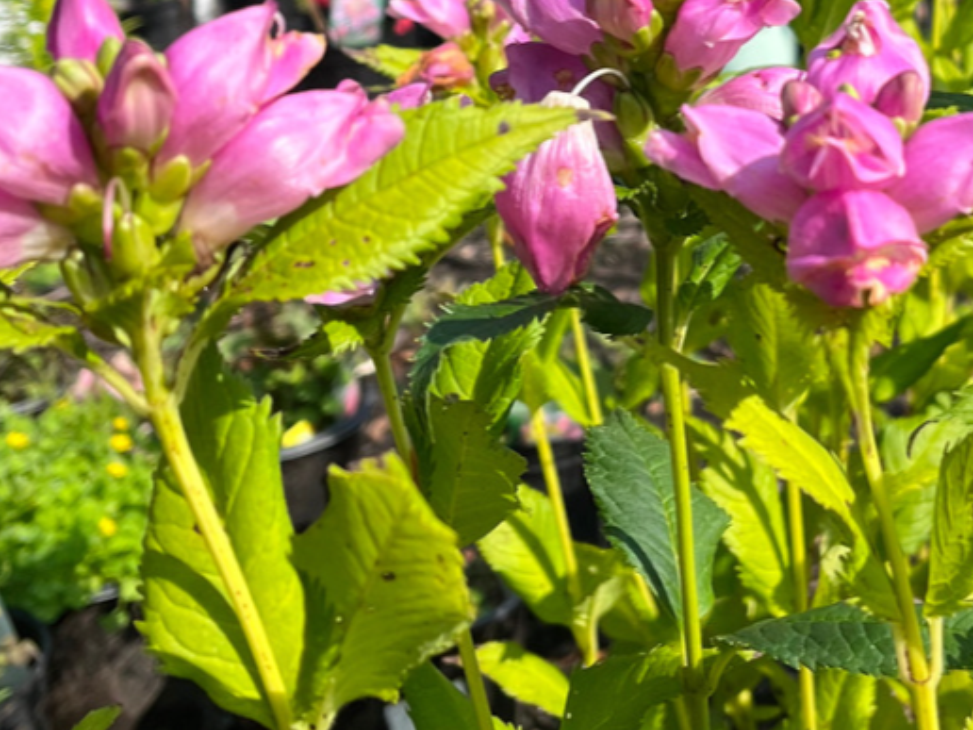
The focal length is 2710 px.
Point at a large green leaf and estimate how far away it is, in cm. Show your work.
Location: (255, 542)
Edges: (212, 363), (227, 712)
Apparent span = sqrt((227 - 212)**2 + (712 - 363)**2) = 349 px
True span ~ 7.8 cm
Distance from the camera = focal length * true span / apparent span = 2710 * 7.8 / 349 = 60.6 cm
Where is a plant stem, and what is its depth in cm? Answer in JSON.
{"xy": [462, 644], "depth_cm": 62.9}
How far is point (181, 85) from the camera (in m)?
0.529
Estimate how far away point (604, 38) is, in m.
0.616
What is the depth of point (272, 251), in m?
0.529
